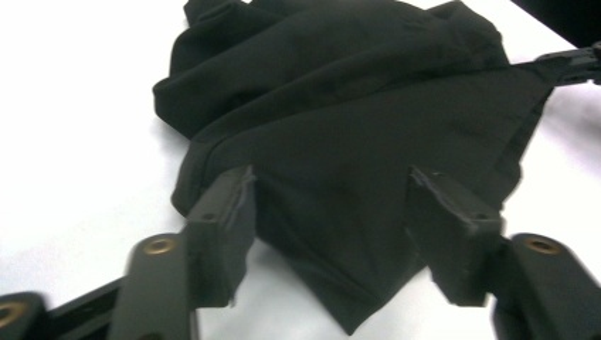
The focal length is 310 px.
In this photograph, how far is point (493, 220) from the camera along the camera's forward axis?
7.0 centimetres

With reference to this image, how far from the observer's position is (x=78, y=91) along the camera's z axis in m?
0.158

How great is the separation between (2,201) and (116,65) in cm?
9.0

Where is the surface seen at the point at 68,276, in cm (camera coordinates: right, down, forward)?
(-8.9, 4.1, 11.6)

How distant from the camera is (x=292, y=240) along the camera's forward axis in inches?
5.18

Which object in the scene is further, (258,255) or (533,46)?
(533,46)

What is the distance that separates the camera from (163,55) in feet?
0.618

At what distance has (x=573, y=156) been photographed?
27.2cm

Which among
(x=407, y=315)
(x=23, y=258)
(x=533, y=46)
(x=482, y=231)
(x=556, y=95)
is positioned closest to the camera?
(x=482, y=231)

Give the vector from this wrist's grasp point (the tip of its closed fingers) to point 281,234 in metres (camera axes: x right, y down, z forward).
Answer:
(-0.018, 0.020, 0.018)

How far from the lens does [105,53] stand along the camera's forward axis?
176 mm

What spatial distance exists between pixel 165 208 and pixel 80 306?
79 millimetres

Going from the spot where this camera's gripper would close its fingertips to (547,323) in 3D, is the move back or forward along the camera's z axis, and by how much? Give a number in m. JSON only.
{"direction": "back", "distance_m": 0.063}

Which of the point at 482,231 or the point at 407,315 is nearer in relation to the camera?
the point at 482,231

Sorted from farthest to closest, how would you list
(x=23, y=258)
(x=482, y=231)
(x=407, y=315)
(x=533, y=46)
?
(x=533, y=46) → (x=407, y=315) → (x=23, y=258) → (x=482, y=231)

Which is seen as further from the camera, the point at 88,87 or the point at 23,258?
the point at 88,87

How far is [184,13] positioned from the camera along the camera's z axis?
204 millimetres

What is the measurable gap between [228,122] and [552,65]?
10.82 inches

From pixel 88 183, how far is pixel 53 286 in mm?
44

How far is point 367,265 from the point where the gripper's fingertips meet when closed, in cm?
5.1

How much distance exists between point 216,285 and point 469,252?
0.058 meters

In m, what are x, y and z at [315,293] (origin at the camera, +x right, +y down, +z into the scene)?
(0.006, 0.053, 0.131)

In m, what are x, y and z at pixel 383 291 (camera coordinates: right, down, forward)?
(0.037, 0.055, 0.139)

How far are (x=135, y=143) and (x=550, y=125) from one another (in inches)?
13.70

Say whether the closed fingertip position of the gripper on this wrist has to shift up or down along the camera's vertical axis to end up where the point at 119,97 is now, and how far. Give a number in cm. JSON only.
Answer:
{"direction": "up", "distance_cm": 4.7}

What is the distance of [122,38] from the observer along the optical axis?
186mm

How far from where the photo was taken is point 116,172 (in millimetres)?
143
